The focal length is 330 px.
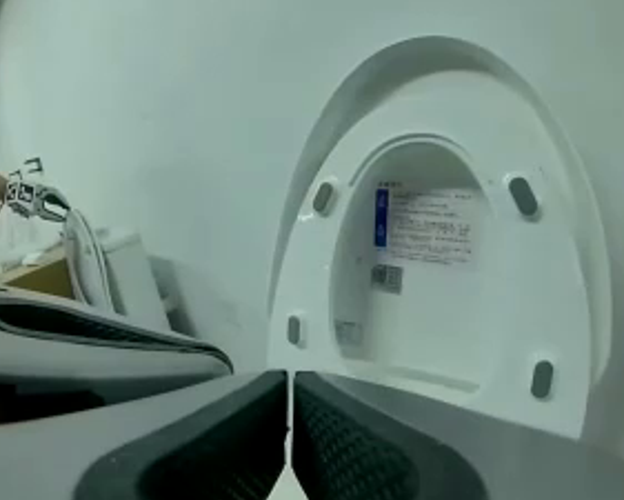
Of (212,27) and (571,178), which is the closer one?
(571,178)

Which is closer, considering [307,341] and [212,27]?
[307,341]

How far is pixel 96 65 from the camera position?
97.7 cm

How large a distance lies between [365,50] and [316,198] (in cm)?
25.7

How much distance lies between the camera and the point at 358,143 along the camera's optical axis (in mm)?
406

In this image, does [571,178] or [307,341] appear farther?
[307,341]

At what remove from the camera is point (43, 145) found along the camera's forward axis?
1.617 meters

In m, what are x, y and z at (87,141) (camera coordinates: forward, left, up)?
(1.187, 0.933, 0.438)

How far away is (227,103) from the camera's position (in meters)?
0.669

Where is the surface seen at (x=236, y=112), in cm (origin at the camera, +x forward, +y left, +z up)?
(66.5, 16.0, 29.1)

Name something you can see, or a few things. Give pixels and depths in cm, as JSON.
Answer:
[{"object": "sticker", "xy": [431, 227], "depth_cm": 42.3}]

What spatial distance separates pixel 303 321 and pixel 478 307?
0.741 feet

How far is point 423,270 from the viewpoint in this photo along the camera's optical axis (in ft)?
1.440

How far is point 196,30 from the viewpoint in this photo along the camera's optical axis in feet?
2.128

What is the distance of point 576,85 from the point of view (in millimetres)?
324

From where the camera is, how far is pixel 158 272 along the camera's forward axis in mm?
1115

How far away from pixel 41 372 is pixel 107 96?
1256mm

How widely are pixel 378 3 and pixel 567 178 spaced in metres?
0.357
